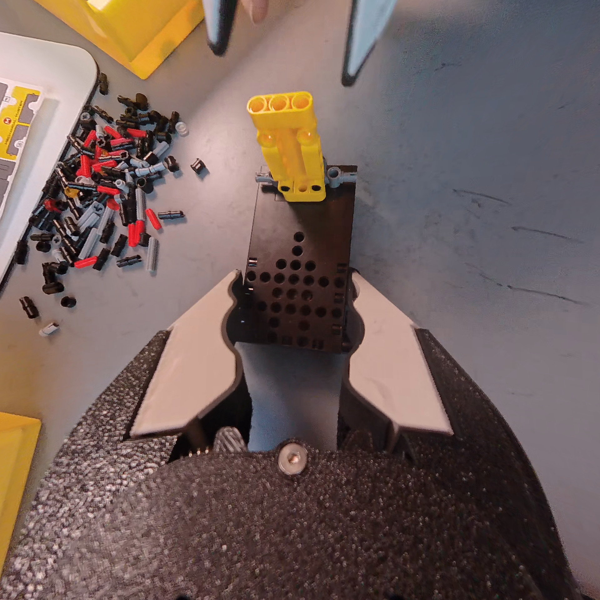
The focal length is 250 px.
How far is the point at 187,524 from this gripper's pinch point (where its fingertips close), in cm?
12.3

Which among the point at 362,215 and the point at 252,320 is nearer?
the point at 252,320

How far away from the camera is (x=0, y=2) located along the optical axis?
22.4 cm

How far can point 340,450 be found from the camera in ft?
0.469

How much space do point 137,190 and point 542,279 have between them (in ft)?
0.872

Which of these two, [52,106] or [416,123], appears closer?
[416,123]

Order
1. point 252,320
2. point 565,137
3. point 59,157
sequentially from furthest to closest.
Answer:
point 59,157
point 565,137
point 252,320

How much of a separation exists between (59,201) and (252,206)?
0.473ft

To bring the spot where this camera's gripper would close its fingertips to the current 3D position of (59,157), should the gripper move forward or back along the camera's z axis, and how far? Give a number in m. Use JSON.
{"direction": "forward", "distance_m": 0.038}

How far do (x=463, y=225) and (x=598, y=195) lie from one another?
7.9 cm

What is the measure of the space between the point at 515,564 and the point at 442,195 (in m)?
0.172

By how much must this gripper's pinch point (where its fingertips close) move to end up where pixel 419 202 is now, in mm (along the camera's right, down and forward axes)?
(77, -48, 9)

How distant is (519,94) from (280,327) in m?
0.218

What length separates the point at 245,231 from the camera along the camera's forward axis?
0.558 feet

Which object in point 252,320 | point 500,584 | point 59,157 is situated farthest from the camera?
point 59,157

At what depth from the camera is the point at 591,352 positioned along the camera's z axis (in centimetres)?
13.8

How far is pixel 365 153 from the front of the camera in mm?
170

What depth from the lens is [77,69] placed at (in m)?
0.200

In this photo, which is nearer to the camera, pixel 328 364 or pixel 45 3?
pixel 328 364

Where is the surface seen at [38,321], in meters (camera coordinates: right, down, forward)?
(-0.180, 0.015, 0.174)

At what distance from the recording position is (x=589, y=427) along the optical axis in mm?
133

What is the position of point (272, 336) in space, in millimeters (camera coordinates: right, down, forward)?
(-15, 19, 133)

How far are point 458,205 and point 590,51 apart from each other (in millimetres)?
137

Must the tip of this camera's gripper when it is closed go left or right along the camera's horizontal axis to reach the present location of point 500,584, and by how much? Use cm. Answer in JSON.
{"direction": "right", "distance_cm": 3.0}

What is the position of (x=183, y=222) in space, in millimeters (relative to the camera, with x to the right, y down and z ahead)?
(-81, -54, 176)

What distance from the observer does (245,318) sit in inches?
5.34

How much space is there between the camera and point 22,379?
0.168m
